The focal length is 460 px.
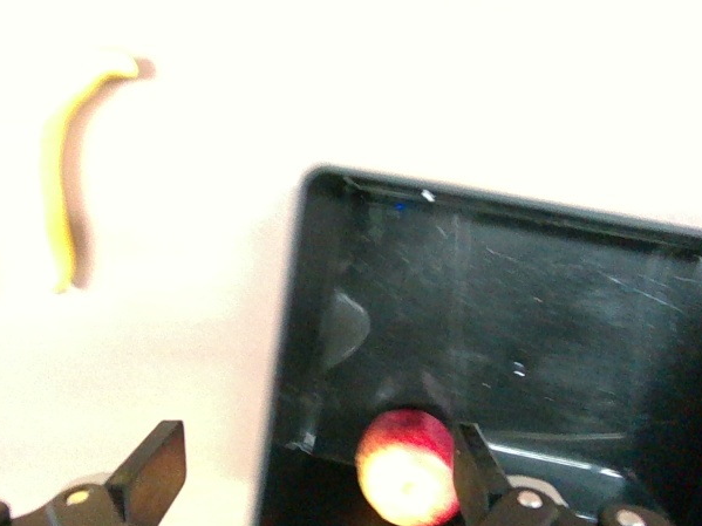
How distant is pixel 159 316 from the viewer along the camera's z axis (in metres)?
0.367

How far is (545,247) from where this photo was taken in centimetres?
31.4

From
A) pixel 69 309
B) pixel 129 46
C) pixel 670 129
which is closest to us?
pixel 670 129

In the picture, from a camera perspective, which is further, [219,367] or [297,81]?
[219,367]

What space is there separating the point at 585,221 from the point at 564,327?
80 millimetres

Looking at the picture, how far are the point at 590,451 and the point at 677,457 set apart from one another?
6.0 cm

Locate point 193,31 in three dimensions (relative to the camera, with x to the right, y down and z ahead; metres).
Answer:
(-0.113, -0.166, 0.326)

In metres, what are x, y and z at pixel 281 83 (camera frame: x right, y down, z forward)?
(-0.049, -0.127, 0.324)

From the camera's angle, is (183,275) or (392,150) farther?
(183,275)

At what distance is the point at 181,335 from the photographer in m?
0.368

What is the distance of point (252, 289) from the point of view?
353 millimetres

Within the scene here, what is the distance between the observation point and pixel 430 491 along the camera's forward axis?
0.287 metres

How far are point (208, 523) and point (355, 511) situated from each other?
162 millimetres

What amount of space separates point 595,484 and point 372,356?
0.632ft

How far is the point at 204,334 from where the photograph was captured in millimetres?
364

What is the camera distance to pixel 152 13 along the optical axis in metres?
0.328

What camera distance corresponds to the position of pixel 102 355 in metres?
0.381

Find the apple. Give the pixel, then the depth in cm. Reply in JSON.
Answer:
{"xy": [404, 466], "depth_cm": 28.9}
